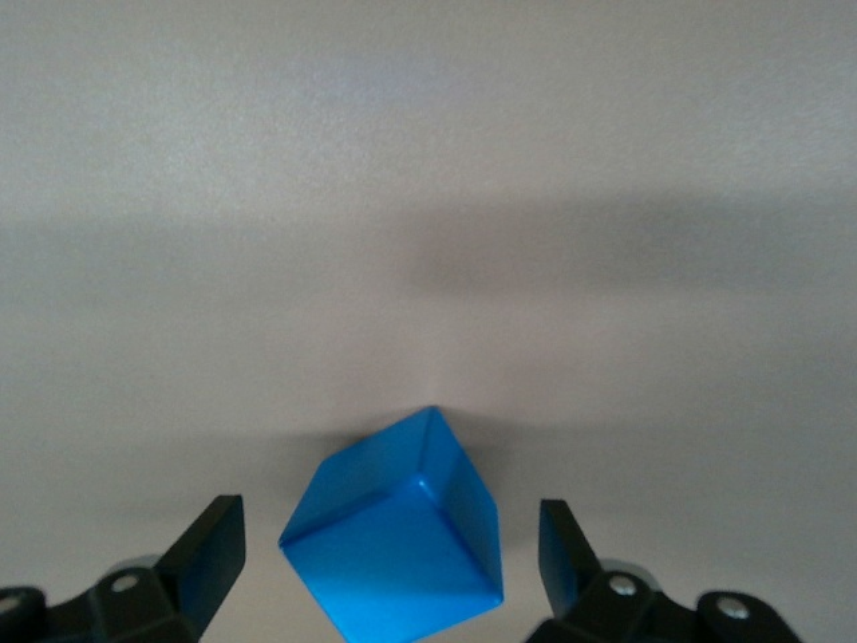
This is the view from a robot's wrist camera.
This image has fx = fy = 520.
Q1. What's the straight-line gap from fingertip to the blue block, in cm? Return JSON.
A1. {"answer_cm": 2.8}

